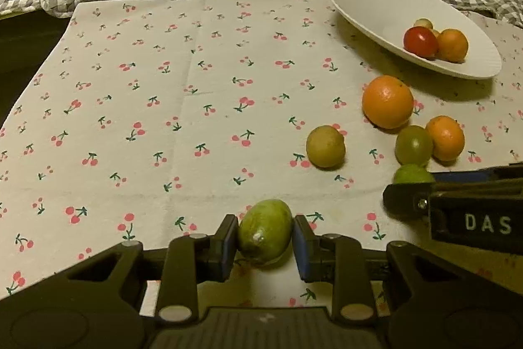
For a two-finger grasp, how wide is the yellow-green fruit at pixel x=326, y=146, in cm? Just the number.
2.5

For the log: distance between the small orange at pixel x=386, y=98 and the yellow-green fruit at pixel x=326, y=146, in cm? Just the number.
6.1

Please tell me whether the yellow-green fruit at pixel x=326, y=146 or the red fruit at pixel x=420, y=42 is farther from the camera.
red fruit

